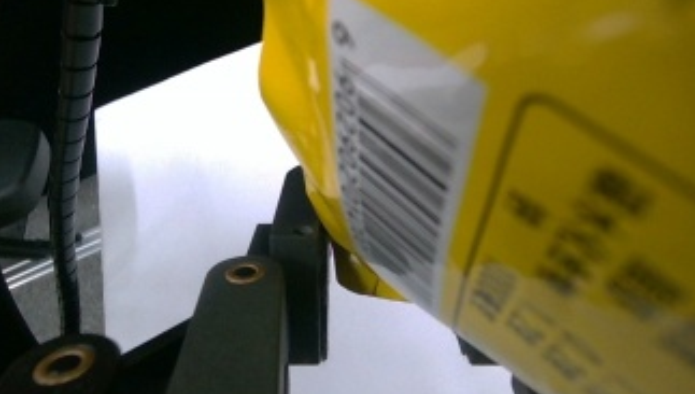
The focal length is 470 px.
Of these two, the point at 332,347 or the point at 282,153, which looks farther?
the point at 282,153

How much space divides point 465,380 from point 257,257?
148 mm

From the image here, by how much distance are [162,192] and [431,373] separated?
0.212 m

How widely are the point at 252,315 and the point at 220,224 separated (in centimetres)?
22.7

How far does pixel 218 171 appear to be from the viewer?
319 millimetres

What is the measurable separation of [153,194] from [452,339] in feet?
0.714

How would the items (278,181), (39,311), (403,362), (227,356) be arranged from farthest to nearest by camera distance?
(39,311) → (278,181) → (403,362) → (227,356)

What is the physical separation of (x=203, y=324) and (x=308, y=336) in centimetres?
2.5

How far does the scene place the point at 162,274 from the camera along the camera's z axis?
0.269 metres

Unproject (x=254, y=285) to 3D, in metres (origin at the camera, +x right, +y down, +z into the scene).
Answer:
(-0.015, 0.014, 0.075)

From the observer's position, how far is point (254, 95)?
1.206 ft

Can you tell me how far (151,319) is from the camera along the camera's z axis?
0.251m

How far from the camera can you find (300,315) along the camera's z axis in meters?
0.085

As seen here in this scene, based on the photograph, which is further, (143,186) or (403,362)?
(143,186)

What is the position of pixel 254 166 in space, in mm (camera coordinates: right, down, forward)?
(-62, -21, 313)

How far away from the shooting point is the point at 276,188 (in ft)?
0.970

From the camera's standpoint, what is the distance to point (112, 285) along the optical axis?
27.3 cm

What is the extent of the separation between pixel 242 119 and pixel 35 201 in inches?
5.84

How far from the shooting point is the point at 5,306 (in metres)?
0.307

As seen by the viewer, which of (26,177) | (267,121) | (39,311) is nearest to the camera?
(26,177)

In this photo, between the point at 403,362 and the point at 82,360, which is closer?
the point at 82,360

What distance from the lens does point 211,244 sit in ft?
0.908

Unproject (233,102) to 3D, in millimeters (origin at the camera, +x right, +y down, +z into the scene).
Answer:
(-91, -76, 369)
